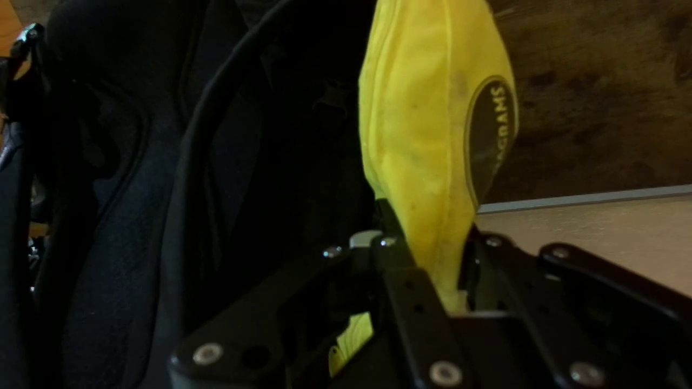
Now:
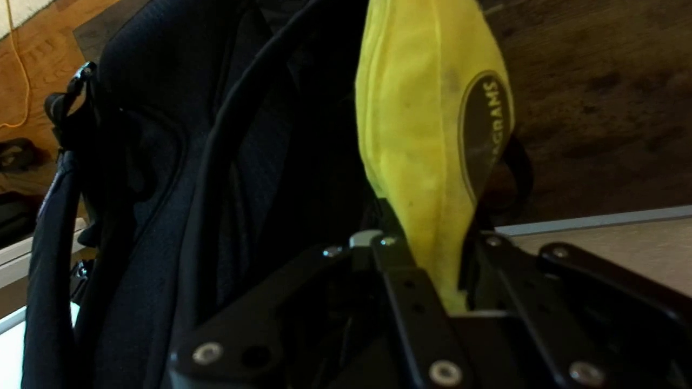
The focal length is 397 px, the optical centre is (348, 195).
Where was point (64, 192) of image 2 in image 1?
[16, 169]
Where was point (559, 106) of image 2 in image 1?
hidden
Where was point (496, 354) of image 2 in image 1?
on the gripper
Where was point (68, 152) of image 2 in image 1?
[15, 124]
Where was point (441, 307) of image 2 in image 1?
on the gripper
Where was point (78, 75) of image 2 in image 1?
[22, 38]
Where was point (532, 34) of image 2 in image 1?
hidden
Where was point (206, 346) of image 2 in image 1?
on the gripper
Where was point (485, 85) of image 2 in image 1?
moved
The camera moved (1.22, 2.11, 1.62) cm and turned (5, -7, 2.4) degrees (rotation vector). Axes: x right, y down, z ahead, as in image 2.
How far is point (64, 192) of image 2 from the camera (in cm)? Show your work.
In image 1: (16, 169)
Lens distortion: small
Corrected for the turn = (16, 169) rotated by (-5, 7, -2.4) degrees = (91, 216)
Parallax in x = 91 - 64 = 27 px
Pixels from centre = 91 - 348 = -257 px
Depth = (focal length * move right - pixels from centre * move ahead) / parallax = (397 * 1.22 - (-257) * 1.62) / 27 = (484.34 - (-416.34)) / 27 = 900.68 / 27 = 33.4 cm
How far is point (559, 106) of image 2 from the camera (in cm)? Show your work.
In image 1: hidden, so can't triangulate
Depth by eye ≈ 33.1 cm
